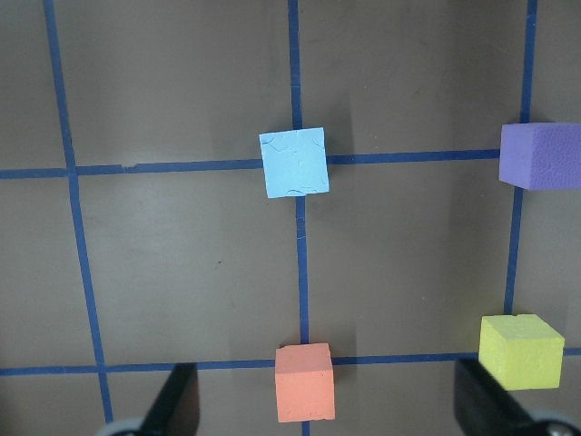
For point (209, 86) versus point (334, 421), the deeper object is point (334, 421).
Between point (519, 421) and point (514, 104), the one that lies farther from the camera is point (514, 104).
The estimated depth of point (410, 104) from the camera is 43.8 centimeters.
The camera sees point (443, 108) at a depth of 43.9 centimeters.
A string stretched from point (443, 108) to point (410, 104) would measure 3.5 centimeters.
